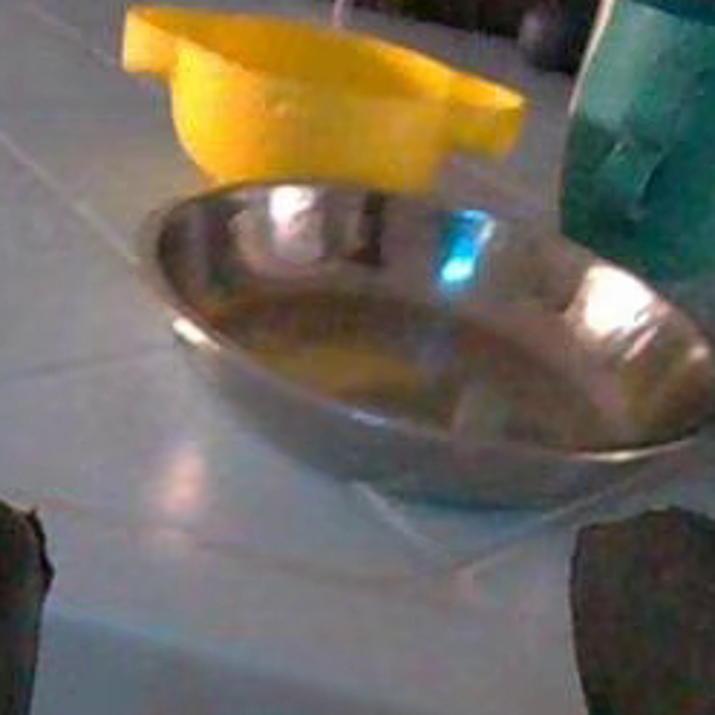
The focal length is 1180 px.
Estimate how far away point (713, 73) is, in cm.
38.7
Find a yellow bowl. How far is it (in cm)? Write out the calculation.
Location: (281, 99)
Endpoints: (171, 92), (518, 125)
Span in pixels = √((518 − 171)² + (125 − 92)²) = 349 px
Physical span ≈ 11.8 cm
Depth = focal length × physical span ÷ span in pixels = 1180 × 11.8 ÷ 349 = 39.9 cm
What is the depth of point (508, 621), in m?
0.252
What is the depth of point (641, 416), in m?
0.324
